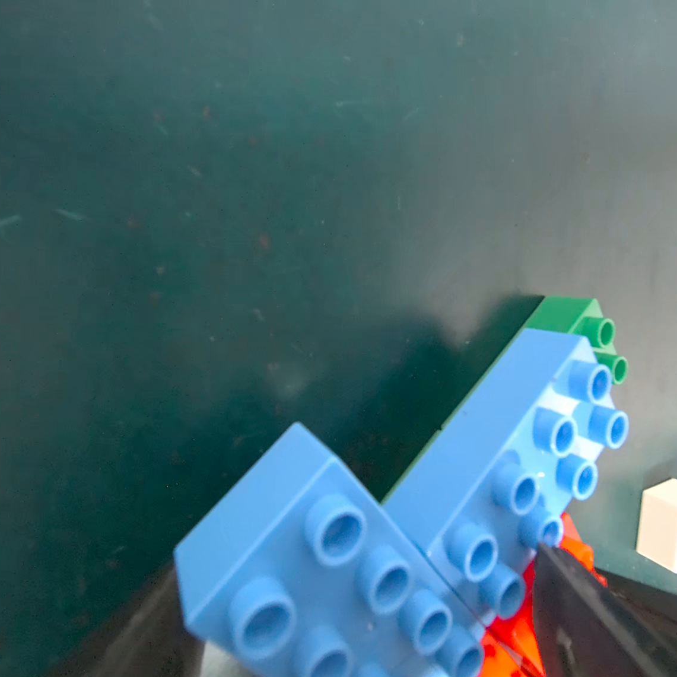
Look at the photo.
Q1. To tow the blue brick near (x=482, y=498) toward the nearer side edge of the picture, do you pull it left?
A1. No

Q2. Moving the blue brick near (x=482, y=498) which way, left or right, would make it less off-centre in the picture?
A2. Left

